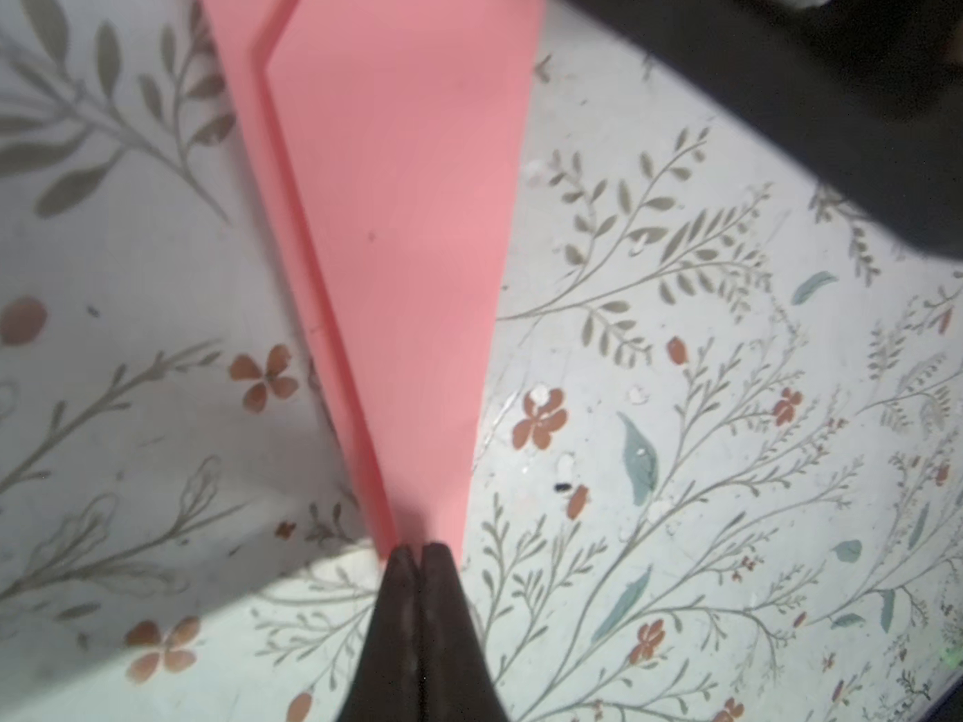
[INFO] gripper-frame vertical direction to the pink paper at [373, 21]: up
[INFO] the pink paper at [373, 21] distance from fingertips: 3.9 inches
